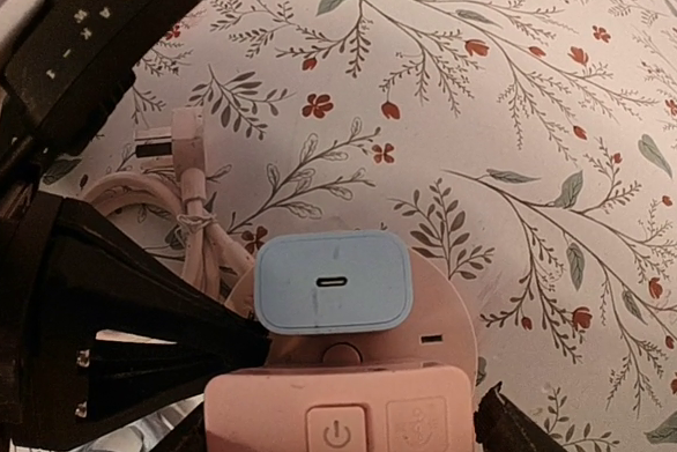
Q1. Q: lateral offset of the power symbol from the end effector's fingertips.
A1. 0.4 cm left.

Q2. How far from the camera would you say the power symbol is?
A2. 7.2 cm.

